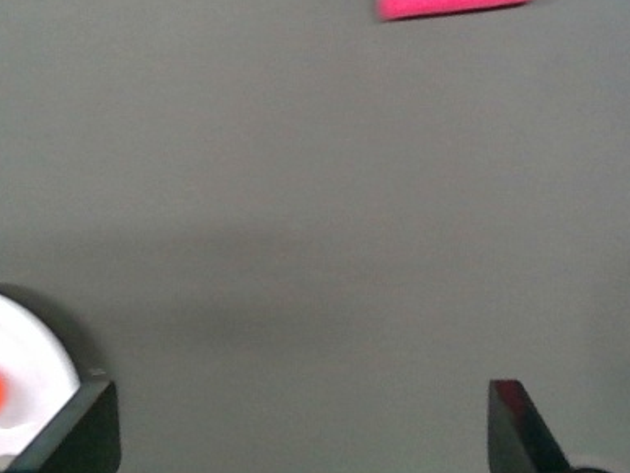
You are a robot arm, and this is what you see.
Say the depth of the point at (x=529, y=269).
54.9 centimetres
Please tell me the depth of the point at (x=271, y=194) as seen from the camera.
56.0 centimetres
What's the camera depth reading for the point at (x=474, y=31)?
49.5 centimetres
